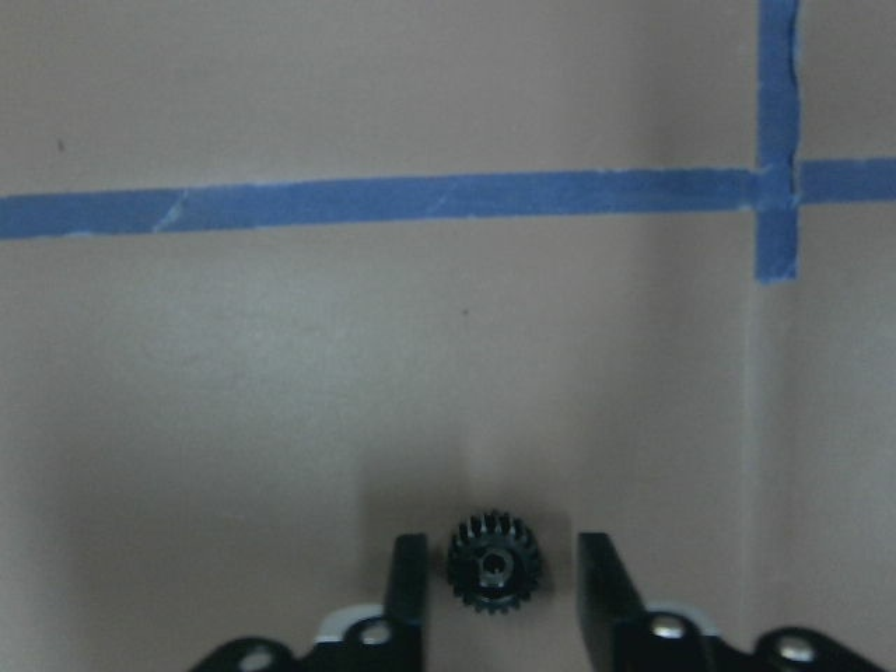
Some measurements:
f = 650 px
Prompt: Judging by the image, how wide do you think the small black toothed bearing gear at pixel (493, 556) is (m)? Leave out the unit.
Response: 0.022

